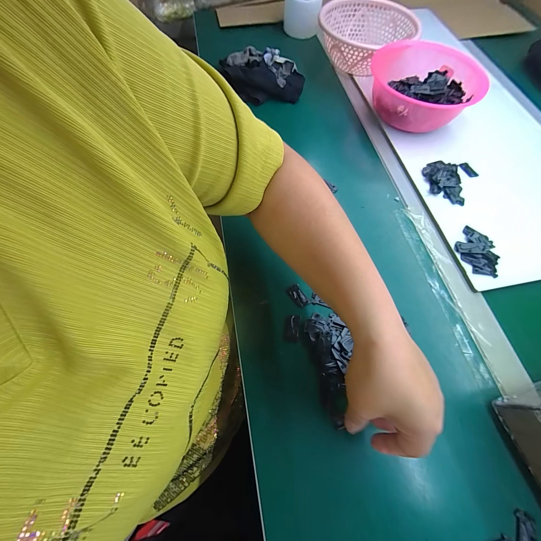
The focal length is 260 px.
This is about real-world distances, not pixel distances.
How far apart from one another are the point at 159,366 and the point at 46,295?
0.090 m

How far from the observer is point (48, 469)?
0.490 feet

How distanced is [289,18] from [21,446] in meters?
0.863

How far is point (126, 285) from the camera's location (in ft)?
0.574

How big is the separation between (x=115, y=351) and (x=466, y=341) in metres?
0.391

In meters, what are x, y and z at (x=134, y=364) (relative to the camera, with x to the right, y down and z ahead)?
(-0.092, 0.064, 0.173)

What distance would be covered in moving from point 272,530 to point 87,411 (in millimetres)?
230

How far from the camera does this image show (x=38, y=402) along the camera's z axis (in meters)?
0.152

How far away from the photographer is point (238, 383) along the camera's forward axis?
1.171 feet

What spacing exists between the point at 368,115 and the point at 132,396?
585 mm

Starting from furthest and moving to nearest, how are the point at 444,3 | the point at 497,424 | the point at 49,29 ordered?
the point at 444,3, the point at 497,424, the point at 49,29

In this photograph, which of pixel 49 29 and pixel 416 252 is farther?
pixel 416 252

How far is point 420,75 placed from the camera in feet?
1.611

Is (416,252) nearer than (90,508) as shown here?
No

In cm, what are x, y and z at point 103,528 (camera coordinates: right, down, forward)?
(-11.0, 17.0, 16.8)

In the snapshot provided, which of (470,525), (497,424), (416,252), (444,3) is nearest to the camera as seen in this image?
(470,525)

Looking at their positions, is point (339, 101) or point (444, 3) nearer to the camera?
point (339, 101)

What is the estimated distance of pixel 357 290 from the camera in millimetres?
214

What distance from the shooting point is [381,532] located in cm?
25.4

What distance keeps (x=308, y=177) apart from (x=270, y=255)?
0.464 ft

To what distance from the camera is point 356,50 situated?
1.590 ft

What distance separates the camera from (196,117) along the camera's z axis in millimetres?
181

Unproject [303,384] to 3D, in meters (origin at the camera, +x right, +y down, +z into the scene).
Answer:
(0.040, 0.138, 0.308)
